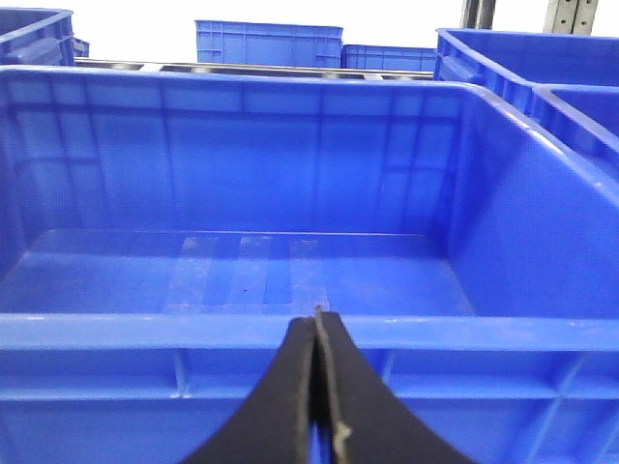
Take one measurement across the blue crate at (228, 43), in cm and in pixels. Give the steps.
Physical size ≈ 42.4 cm
Edge pixels: (197, 41), (340, 48)
Size in the image = sqrt((340 - 197)^2 + (48 - 41)^2) = 143 px
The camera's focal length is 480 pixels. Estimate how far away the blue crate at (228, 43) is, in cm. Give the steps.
Depth = focal length * physical size / size in the image = 480 * 42.4 / 143 = 142.3 cm
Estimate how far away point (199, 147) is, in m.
0.440
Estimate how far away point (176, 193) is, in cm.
46.4
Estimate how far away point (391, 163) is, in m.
0.460
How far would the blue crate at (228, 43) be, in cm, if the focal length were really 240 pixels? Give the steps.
Depth = focal length * physical size / size in the image = 240 * 42.4 / 143 = 71.2 cm
